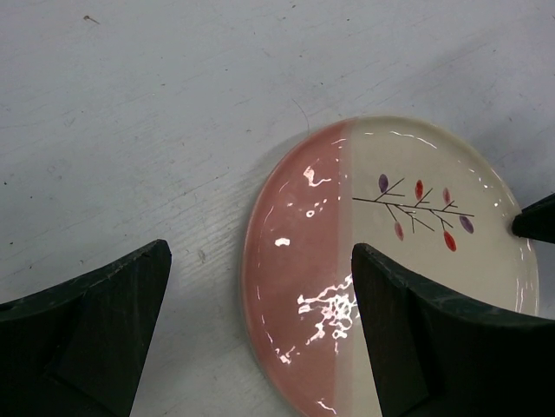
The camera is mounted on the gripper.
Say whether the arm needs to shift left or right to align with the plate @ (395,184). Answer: It's right for the plate.
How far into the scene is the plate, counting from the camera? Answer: It's 24.9 cm away.
